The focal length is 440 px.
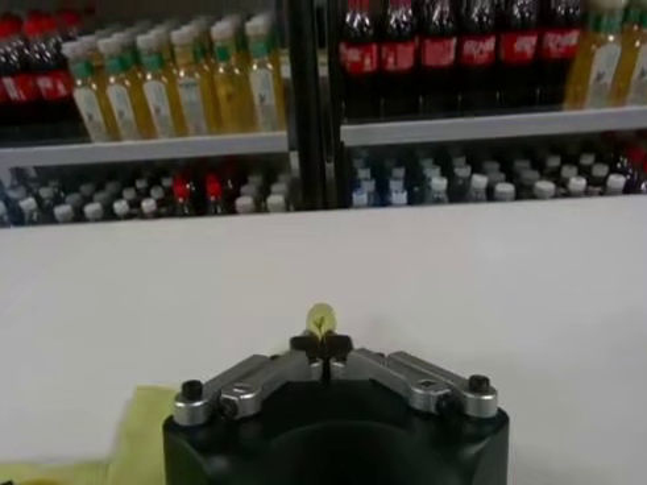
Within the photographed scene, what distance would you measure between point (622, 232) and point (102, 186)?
1.140 meters

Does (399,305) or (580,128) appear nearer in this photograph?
(399,305)

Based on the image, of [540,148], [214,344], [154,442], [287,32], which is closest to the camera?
[154,442]

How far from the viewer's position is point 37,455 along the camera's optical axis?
19.9cm

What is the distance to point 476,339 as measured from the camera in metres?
0.248

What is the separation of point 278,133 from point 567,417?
2.450 feet

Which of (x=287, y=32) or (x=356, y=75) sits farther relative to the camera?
(x=356, y=75)

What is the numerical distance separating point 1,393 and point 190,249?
157 millimetres

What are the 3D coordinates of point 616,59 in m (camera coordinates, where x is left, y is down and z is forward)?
(-0.524, -0.327, 0.797)

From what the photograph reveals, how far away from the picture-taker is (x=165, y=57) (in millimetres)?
846

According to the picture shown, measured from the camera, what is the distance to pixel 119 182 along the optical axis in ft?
3.632

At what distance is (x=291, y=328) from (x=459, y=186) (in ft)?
2.550

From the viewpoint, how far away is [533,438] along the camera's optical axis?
7.62 inches

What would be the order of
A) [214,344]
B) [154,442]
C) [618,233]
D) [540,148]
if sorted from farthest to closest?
[540,148]
[618,233]
[214,344]
[154,442]

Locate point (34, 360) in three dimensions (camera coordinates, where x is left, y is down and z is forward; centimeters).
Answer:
(17.3, 7.0, 25.3)

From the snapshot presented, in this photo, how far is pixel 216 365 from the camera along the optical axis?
9.55 inches

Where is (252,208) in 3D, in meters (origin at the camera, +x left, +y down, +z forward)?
(0.158, -0.074, 0.963)

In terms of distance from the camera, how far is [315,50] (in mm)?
714

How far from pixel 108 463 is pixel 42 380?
79 mm

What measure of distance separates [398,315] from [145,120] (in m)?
0.803

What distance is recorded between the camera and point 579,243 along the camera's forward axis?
32.1 cm

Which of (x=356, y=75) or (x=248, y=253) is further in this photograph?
(x=356, y=75)

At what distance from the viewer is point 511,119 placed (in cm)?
82.3
